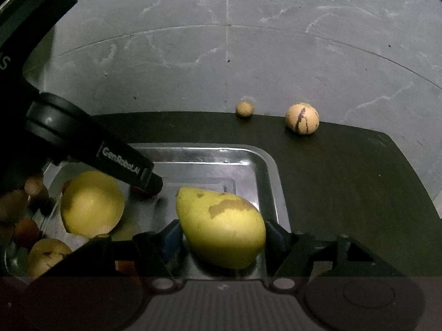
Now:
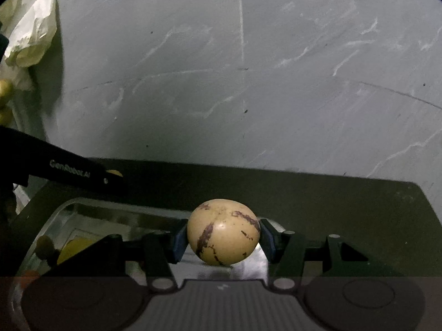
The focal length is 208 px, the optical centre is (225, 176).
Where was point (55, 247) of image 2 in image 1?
[49, 195]
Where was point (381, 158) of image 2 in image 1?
[351, 107]
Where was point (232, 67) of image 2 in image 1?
[218, 23]
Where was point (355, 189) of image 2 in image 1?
[328, 132]
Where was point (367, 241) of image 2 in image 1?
[342, 171]
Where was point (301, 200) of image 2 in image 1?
[280, 137]
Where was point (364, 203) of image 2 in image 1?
[337, 143]
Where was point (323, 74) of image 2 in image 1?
[297, 31]
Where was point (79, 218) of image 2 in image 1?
[72, 166]
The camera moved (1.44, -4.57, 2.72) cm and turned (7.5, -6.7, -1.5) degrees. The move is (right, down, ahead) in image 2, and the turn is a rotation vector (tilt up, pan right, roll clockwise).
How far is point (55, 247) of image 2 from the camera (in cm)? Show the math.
Match in image 1: (49, 195)
Lens distortion: too large to triangulate
Depth by eye ≈ 18.8 cm
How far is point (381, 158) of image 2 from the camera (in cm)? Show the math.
Match in image 1: (351, 107)
Lens distortion: too large to triangulate
Depth by eye ≈ 24.5 cm
